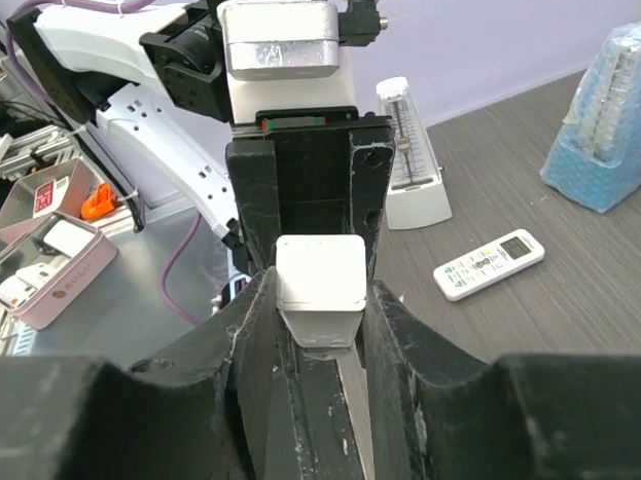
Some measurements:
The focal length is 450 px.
How far forward along the gripper's pointing direction does the remote control at <508, 254> sit relative to the gripper's fingertips (cm)? -> 24.3 cm.
lateral delta fingertips to the remote control at <508, 254>
Use cm. -> 21.8 cm right.
